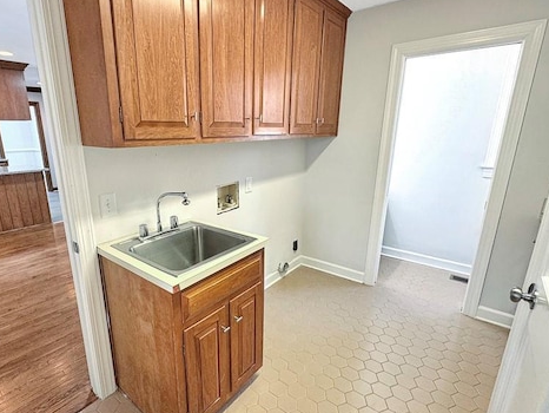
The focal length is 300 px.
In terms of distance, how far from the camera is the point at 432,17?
7.65ft

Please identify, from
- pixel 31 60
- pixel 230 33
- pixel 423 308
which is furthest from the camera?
pixel 31 60

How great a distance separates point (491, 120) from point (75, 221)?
3486mm

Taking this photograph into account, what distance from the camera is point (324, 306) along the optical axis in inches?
104

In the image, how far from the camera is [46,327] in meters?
2.11

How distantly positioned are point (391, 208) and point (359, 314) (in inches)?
60.7

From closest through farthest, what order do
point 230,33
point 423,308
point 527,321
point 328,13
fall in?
point 527,321
point 230,33
point 328,13
point 423,308

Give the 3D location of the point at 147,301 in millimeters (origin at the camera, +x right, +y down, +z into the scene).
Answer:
(-565, 420, 1240)

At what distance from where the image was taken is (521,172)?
90.8 inches

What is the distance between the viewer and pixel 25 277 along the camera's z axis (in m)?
2.78

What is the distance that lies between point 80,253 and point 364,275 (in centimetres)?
251

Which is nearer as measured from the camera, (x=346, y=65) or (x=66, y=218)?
(x=66, y=218)

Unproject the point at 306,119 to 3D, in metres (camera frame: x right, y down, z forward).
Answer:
(0.22, -0.66, 2.34)

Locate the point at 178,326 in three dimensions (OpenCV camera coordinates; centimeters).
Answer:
(-41, 50, 118)

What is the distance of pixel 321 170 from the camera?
119 inches

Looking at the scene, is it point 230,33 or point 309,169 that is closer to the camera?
point 230,33

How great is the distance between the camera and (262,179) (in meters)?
2.57

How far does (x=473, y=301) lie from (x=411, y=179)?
54.4 inches

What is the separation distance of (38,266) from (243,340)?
115 inches

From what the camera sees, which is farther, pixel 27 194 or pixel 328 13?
pixel 27 194

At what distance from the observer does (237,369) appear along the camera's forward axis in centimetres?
159

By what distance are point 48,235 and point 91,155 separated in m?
3.63

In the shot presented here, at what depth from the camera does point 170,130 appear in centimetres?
129
